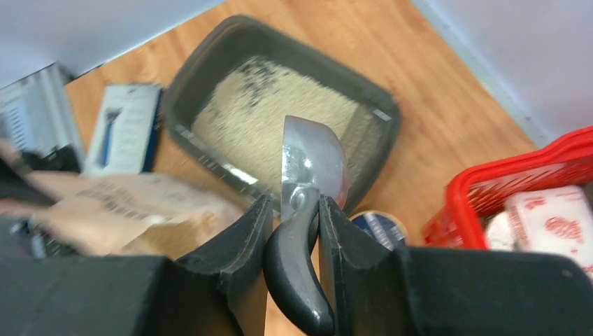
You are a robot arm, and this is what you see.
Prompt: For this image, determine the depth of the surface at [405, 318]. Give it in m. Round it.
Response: 0.04

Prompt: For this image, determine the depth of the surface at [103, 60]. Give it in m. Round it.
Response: 0.70

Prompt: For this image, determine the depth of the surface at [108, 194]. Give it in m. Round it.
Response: 0.32

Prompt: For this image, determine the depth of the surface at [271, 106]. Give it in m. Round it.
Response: 0.56

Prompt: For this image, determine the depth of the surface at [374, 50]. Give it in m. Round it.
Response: 0.57

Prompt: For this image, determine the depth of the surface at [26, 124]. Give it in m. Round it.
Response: 0.61

